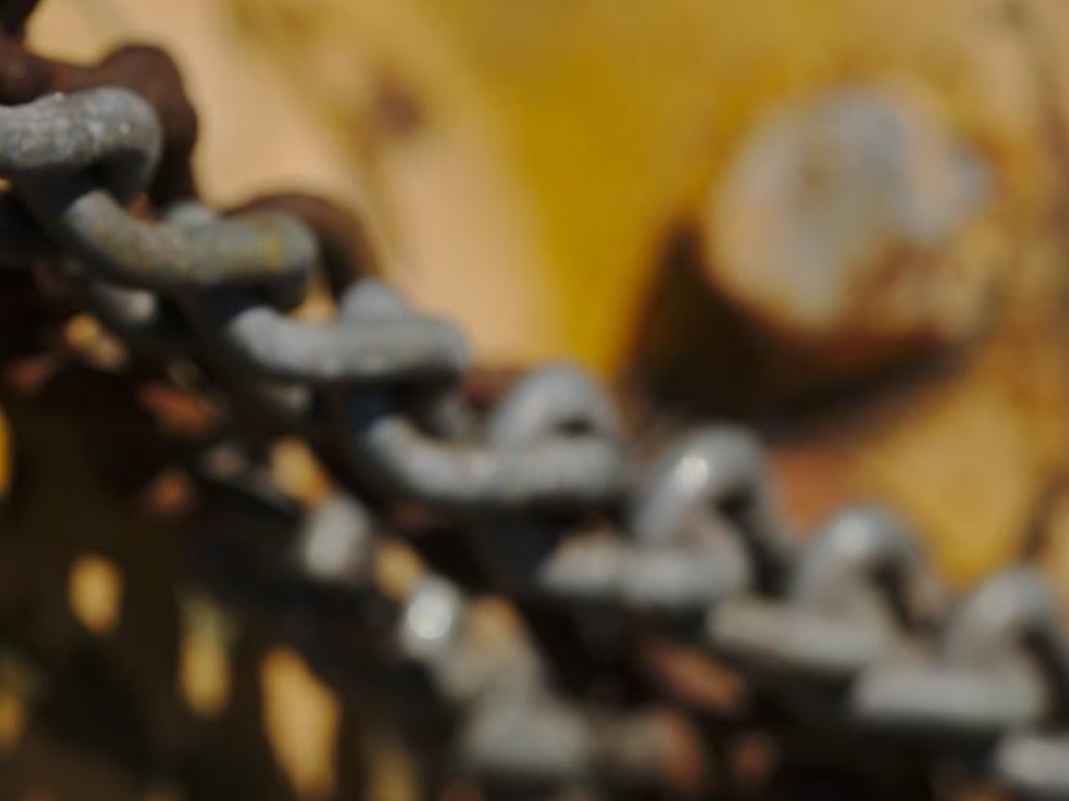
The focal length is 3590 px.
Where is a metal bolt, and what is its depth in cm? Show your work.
Pixel: (849, 240)
Endpoints: (727, 368), (952, 133)
Size in pixels = sqrt((952 - 727)^2 + (368 - 133)^2) = 325 px
Actual size ≈ 2.5 cm
Distance = focal length * actual size / size in pixels = 3590 * 2.5 / 325 = 27.6 cm
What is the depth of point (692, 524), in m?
0.229
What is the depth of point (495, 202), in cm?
30.4
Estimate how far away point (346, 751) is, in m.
0.272
